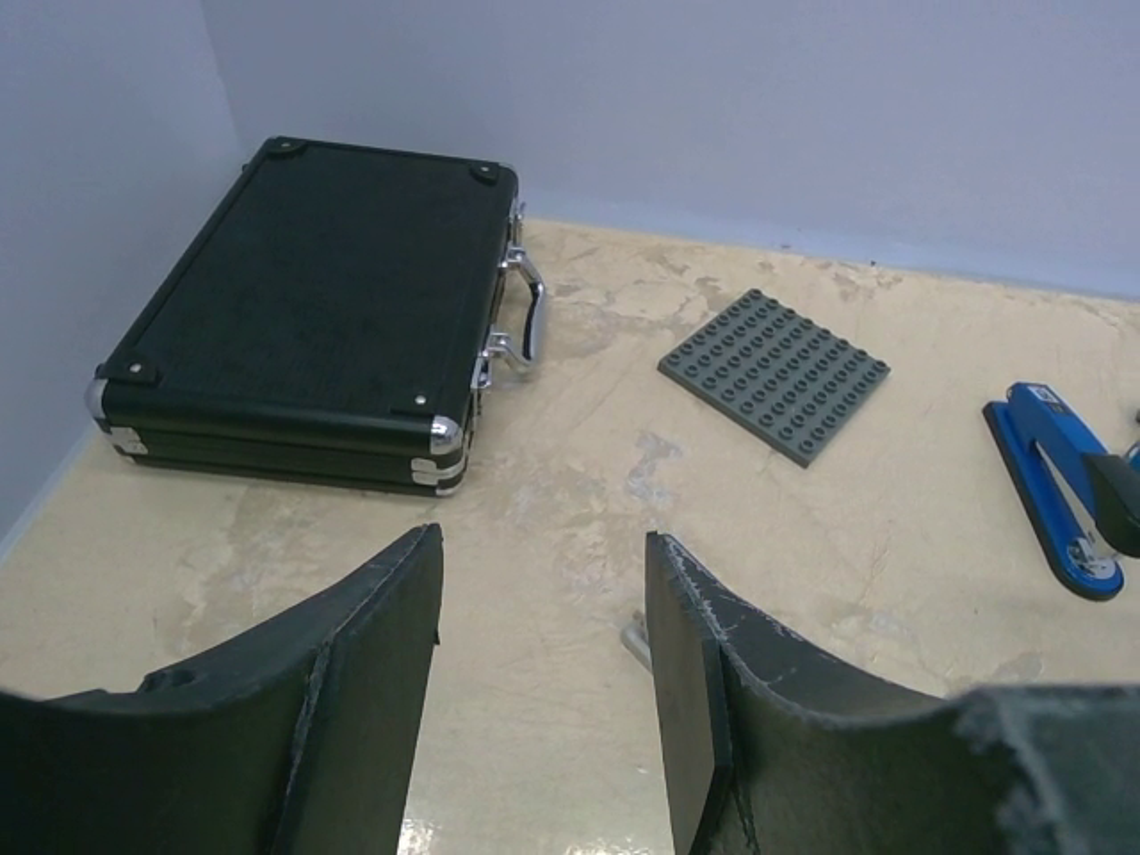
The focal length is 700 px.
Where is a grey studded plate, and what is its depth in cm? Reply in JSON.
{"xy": [775, 374], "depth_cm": 50.5}
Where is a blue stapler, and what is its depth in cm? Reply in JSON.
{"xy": [1062, 481], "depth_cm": 44.9}
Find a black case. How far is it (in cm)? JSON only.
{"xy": [312, 303], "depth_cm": 42.9}
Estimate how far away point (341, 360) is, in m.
0.401
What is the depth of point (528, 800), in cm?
31.7
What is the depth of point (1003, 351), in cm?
56.2
